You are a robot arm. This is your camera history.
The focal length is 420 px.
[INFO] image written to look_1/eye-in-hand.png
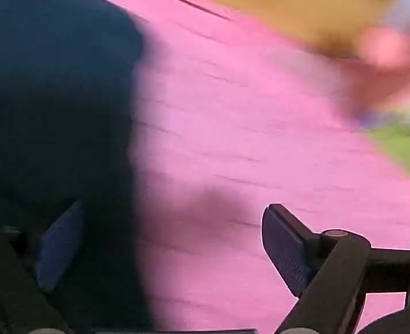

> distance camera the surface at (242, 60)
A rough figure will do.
33 centimeters.
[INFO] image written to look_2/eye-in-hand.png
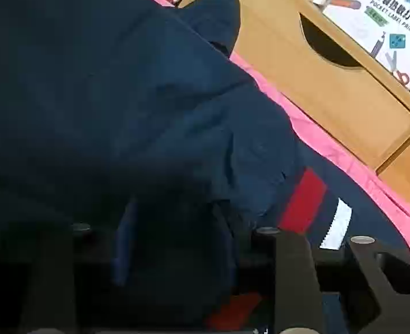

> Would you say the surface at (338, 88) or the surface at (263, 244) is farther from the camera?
The surface at (338, 88).
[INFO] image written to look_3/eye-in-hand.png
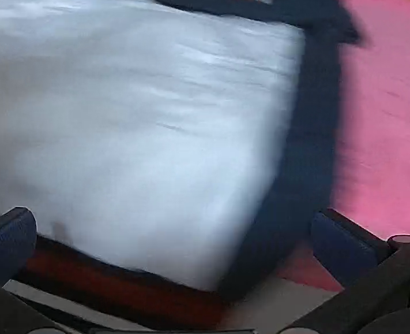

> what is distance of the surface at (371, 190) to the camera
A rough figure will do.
19 centimeters.
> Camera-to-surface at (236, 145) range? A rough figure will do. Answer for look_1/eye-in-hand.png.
25 centimeters.
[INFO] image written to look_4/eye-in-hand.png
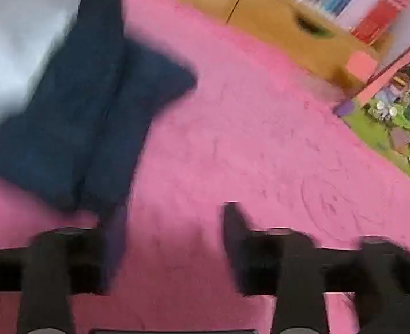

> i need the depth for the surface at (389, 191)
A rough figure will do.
43 centimeters.
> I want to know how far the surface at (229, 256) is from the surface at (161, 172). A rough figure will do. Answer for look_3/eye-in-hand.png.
5 centimeters.
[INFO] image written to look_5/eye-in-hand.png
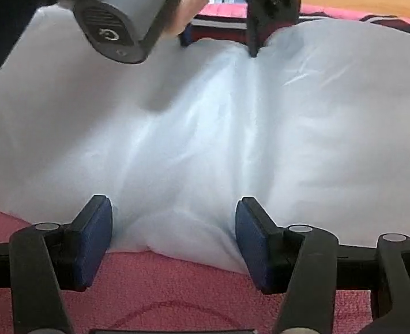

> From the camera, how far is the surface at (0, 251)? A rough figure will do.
9 centimeters.
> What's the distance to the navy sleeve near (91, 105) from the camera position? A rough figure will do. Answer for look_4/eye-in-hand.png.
24 centimeters.
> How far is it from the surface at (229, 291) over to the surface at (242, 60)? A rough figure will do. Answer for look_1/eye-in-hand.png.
21 centimeters.
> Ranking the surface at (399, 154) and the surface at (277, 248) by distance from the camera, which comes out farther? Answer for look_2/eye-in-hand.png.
The surface at (399, 154).
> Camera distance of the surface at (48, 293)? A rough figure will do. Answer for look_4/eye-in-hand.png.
7 centimeters.
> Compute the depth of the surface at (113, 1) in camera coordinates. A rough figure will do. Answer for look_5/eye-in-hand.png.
16 centimeters.
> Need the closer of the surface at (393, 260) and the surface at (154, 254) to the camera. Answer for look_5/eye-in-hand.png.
The surface at (393, 260).
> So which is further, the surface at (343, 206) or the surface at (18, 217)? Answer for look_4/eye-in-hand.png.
The surface at (343, 206).
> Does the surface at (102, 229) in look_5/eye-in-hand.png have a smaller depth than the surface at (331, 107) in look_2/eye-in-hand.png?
Yes.
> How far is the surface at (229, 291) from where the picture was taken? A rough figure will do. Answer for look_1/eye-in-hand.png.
17 centimeters.
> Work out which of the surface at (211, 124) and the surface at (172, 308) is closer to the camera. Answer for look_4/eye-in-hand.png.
The surface at (172, 308).
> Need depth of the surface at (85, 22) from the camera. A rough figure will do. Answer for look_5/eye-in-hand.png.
17 centimeters.
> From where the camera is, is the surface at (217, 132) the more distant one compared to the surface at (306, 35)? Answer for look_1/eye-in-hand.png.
No.
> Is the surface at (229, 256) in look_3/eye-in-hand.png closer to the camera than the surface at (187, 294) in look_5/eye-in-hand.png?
No.
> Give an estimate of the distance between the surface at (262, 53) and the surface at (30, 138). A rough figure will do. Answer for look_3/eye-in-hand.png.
16 centimeters.
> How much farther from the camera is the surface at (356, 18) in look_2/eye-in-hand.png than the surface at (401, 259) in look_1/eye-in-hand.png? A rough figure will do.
27 centimeters.
